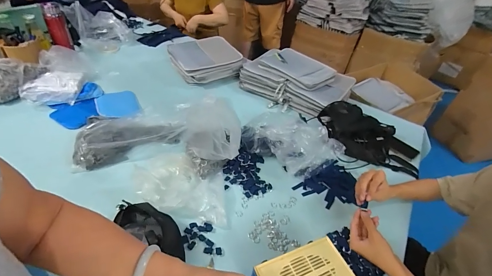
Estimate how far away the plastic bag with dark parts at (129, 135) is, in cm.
86.7
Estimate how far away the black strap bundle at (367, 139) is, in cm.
95.9
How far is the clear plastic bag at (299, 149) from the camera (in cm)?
86.2
